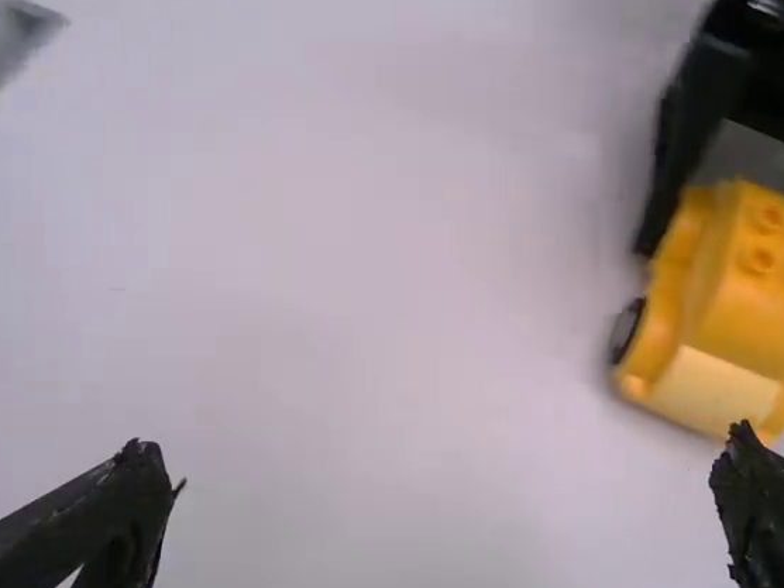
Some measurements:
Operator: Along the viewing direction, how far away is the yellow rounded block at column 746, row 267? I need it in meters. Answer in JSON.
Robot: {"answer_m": 0.176}
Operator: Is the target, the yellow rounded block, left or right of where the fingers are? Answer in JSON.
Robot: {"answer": "right"}
